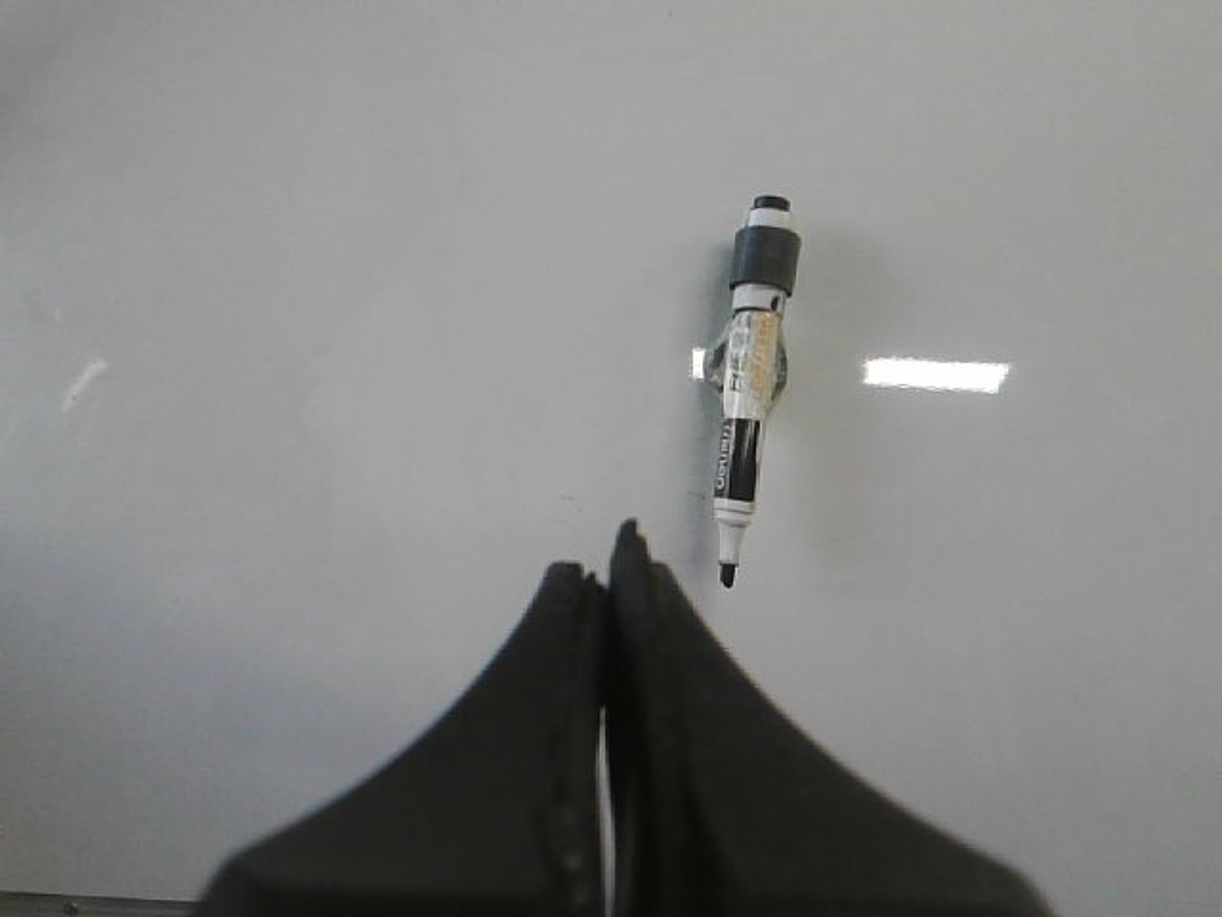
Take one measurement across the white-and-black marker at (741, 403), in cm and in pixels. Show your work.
Physical size ≈ 14.0 cm
Edge pixels: (722, 583), (764, 197)
Size in pixels = √((764 - 722)² + (583 - 197)²) = 388 px
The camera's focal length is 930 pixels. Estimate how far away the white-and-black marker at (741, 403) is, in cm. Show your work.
Distance = focal length × physical size / size in pixels = 930 × 14.0 / 388 = 33.6 cm
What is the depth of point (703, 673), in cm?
9.2
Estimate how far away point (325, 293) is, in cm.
36.3
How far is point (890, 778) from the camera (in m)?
0.34
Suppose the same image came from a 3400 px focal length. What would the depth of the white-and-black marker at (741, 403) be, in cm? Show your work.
Distance = focal length × physical size / size in pixels = 3400 × 14.0 / 388 = 122.7 cm
